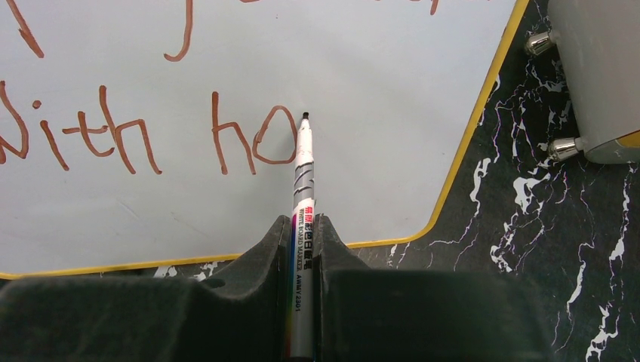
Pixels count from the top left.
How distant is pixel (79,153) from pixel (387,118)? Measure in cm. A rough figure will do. I'd say 18 cm.
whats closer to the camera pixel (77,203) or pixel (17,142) Closer: pixel (17,142)
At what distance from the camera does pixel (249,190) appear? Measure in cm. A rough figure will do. I'd say 22 cm.
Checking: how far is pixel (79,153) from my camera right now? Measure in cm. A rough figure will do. Somewhere near 18 cm.
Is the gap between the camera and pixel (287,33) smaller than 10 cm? no
